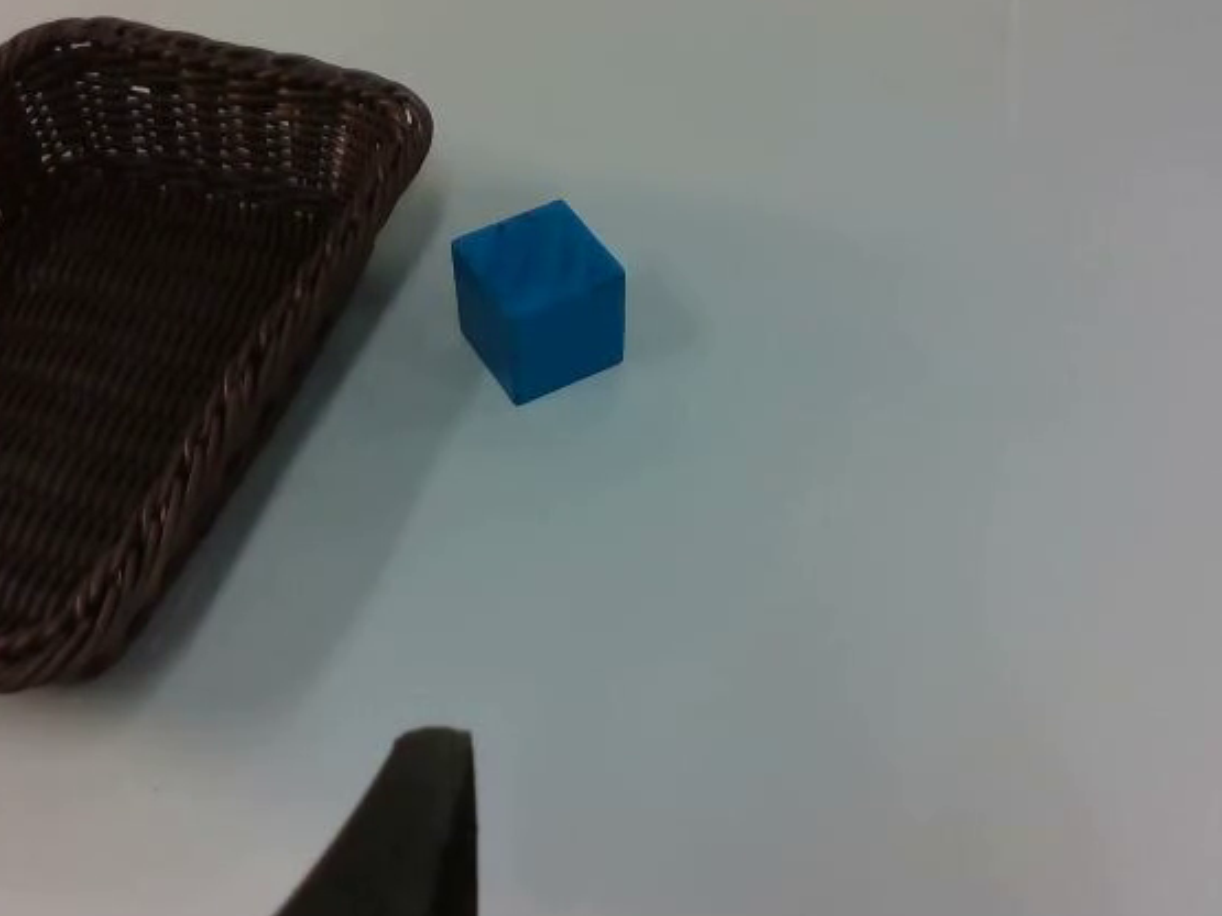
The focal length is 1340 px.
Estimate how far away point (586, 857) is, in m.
0.393
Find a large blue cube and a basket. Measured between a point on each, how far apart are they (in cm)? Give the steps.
Large blue cube: pixel (538, 278), depth ~ 48.4 cm
Basket: pixel (97, 265), depth ~ 54.9 cm
Offset across the image ~ 17.9 cm
Depth offset = 54.9 - 48.4 = 6.5 cm
Distance = sqrt(offset across the image**2 + depth offset**2) = sqrt(17.9**2 + 6.5**2) = 19.0 cm
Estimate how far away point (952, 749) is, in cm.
41.2
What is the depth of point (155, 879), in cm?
39.4
